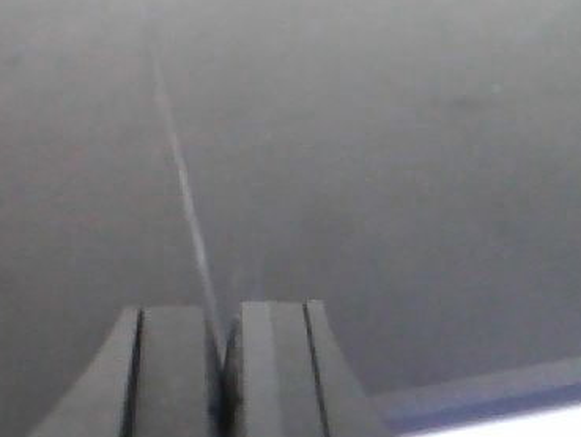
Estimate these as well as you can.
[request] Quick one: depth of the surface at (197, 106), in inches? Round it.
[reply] The camera is 17 in from the surface at (197, 106).
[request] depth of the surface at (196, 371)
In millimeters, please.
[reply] It's about 103 mm away.
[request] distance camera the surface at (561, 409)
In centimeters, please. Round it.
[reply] Depth: 29 cm.
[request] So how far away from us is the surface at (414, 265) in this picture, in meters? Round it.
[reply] Approximately 0.33 m.
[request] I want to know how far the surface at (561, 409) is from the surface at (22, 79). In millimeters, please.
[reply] 336 mm or so.
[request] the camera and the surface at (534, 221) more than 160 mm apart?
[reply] yes
